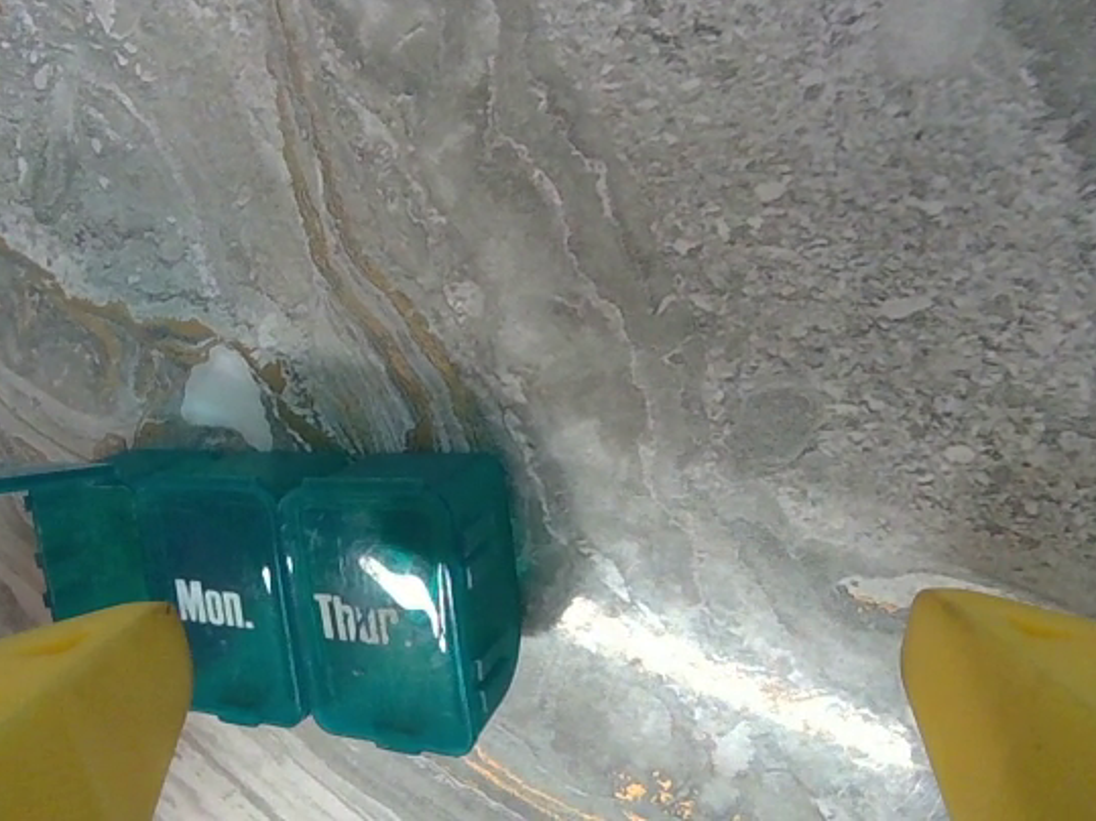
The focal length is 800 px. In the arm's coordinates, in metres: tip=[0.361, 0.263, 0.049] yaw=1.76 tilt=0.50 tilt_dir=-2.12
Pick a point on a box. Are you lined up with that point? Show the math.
Box: at (385, 608)
Spot straight below the gripper: (621, 542)
Offset right in the image ≈ -0.027 m
Offset up in the image ≈ -0.005 m
Image right, in the arm's axes = (cos(yaw), sin(yaw)) = (cos(1.76), sin(1.76)) = (-0.188, 0.982)
Image up, in the arm's axes = (-sin(yaw), cos(yaw)) = (-0.982, -0.188)
Move = offset right × image right + offset up × image up = -0.027 × (-0.188, 0.982) + (-0.005) × (-0.982, -0.188) = (0.010, -0.026) m
Goal = tip + move = (0.361, 0.263) + (0.010, -0.026) = (0.371, 0.237) m
Length of the move = √(0.010² + (-0.026)²) = 0.028 m
Lined up (within 0.02 m)? 0.028 ≥ 0.02, so no
